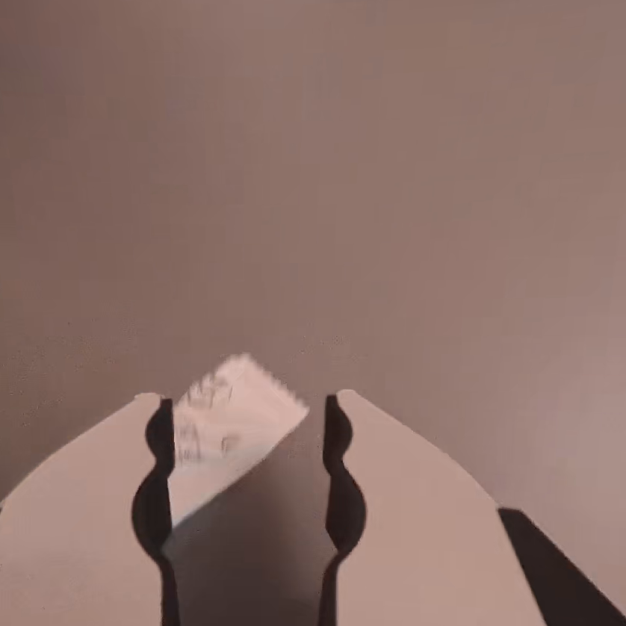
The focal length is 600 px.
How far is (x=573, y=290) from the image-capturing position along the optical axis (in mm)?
202

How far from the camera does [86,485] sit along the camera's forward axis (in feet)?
0.298

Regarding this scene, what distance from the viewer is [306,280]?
204 millimetres

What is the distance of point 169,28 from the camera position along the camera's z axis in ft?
0.796

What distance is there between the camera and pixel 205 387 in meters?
0.190

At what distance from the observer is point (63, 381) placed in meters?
0.191

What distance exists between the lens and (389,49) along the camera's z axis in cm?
23.7

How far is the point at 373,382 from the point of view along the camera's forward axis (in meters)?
0.191
